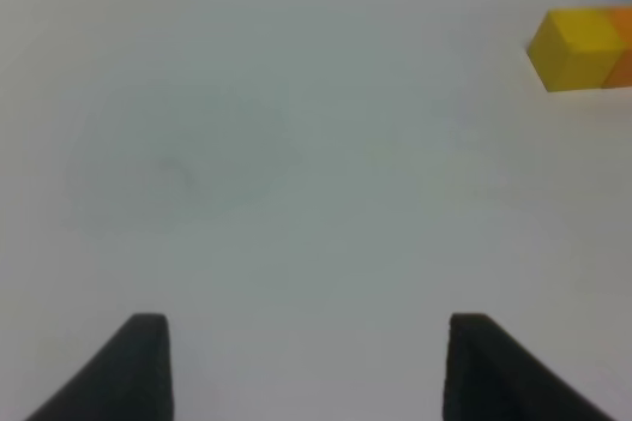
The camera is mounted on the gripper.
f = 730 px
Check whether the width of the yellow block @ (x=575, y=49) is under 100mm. yes
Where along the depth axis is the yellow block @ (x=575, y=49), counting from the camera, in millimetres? 459
